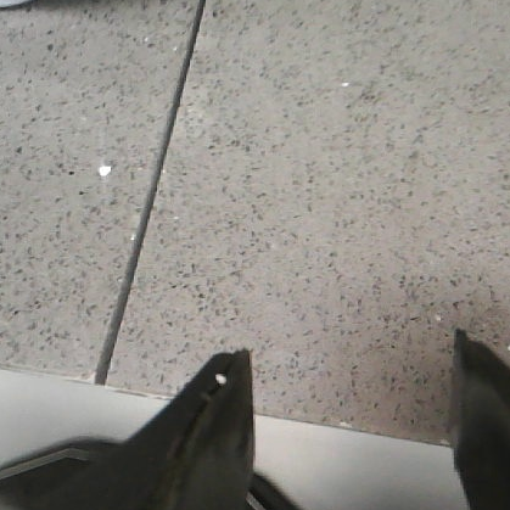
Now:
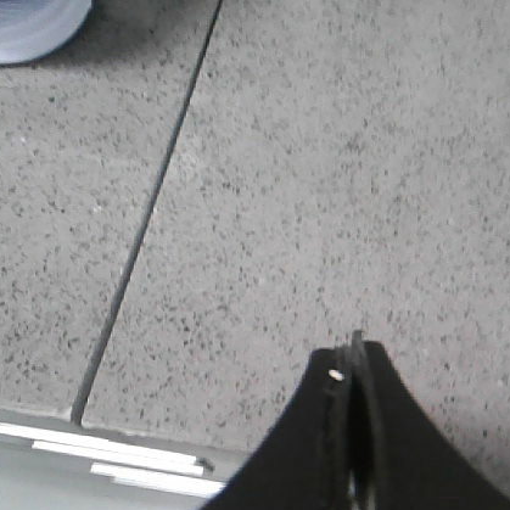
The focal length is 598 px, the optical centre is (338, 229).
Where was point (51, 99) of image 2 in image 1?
[50, 46]
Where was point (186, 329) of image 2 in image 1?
[201, 295]
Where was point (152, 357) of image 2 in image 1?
[169, 323]
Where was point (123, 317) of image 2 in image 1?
[138, 284]
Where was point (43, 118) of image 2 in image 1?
[43, 69]
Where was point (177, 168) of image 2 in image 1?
[183, 124]
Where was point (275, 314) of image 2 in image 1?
[288, 280]
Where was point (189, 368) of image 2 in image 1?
[205, 334]
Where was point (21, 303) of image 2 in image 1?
[38, 270]
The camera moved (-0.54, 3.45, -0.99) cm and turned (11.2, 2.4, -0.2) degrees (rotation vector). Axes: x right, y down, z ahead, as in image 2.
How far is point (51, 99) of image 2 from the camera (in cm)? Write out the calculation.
Match in image 1: (50, 46)
Lens distortion: small
Without the rotation = (50, 46) rotated by (-11.2, -2.4, 0.2) degrees = (31, 165)
Parallax in y = 165 - 99 = 66 px
Pixels from centre = 165 - 229 = -64 px
Depth = (focal length * move down - pixels from centre * move ahead) / parallax = (598 * 3.45 - (-64) * (-0.99)) / 66 = (2063.1 - 63.36) / 66 = 1999.74 / 66 = 30.3 cm
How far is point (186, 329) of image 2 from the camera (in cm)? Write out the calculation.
Match in image 1: (201, 295)
Lens distortion: small
Without the rotation = (201, 295) rotated by (-11.2, -2.4, 0.2) degrees = (167, 418)
Parallax in y = 418 - 329 = 89 px
Pixels from centre = 418 - 229 = 189 px
Depth = (focal length * move down - pixels from centre * move ahead) / parallax = (598 * 3.45 - 189 * (-0.99)) / 89 = (2063.1 - (-187.11)) / 89 = 2250.21 / 89 = 25.3 cm
